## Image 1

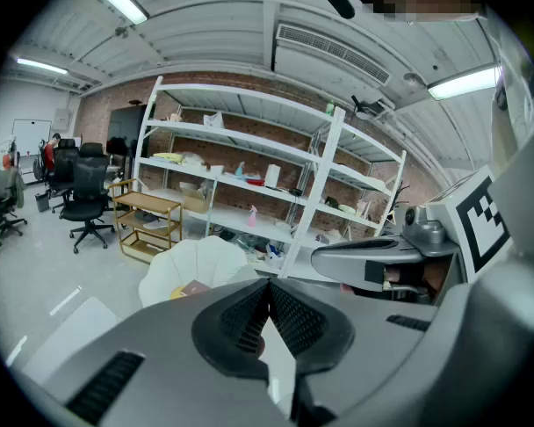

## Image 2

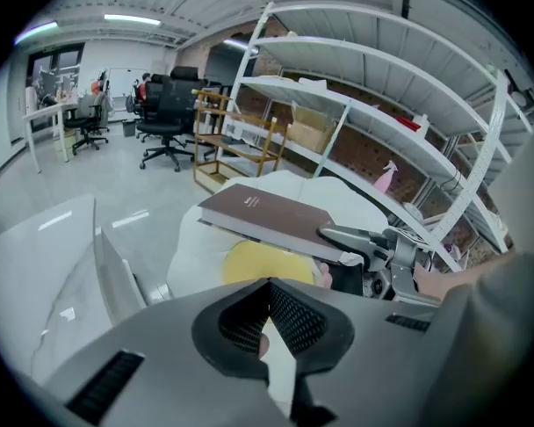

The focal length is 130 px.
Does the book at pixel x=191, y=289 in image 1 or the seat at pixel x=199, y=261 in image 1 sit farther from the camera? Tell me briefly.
The more distant is the seat.
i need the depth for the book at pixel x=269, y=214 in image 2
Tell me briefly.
About 0.2 m.
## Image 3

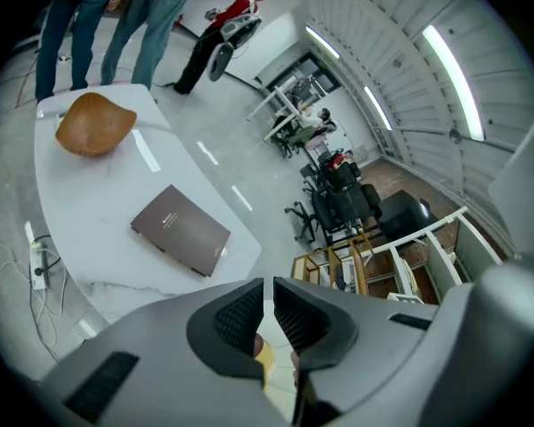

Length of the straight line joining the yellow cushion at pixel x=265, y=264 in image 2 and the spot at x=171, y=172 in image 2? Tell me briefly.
1.4 m
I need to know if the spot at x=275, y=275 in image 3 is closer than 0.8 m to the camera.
no
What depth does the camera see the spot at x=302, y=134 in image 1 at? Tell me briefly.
Roughly 1.7 m from the viewpoint.
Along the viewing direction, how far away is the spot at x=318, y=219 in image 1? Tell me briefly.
The spot at x=318, y=219 in image 1 sits about 2.0 m away.
